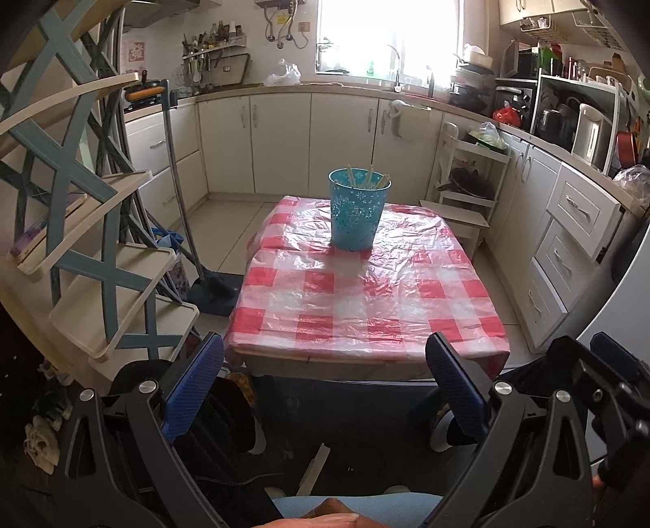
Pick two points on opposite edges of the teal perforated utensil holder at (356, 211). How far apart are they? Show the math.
Physical span ≈ 10.9 cm
Opposite edges: (330, 205), (379, 220)
Span in the image = √((379 − 330)² + (220 − 205)²) = 51 px
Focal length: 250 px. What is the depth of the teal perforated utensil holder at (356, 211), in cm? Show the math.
Depth = focal length × physical span / span in the image = 250 × 10.9 / 51 = 53.4 cm
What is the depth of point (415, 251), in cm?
57.8
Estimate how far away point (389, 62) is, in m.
1.38
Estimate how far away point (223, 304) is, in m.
0.89
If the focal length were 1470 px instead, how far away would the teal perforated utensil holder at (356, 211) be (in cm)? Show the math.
Depth = focal length × physical span / span in the image = 1470 × 10.9 / 51 = 314.2 cm
